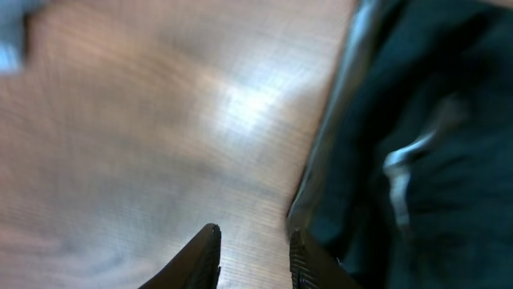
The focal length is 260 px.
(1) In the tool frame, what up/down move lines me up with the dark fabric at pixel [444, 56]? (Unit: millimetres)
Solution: 41 mm up.
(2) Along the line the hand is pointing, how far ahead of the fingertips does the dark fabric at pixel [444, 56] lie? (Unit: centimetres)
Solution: Approx. 17.9 cm.
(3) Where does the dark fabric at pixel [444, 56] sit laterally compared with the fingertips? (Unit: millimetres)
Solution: 173 mm to the right.
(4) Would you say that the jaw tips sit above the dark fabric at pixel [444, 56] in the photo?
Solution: No.
